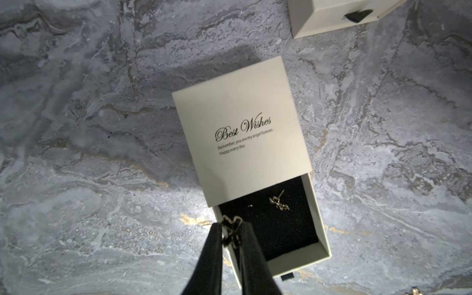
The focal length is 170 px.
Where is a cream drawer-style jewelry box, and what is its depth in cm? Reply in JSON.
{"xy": [236, 111], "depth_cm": 11.3}
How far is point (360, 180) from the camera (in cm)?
15.5
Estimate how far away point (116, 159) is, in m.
0.149
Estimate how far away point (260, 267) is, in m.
0.063
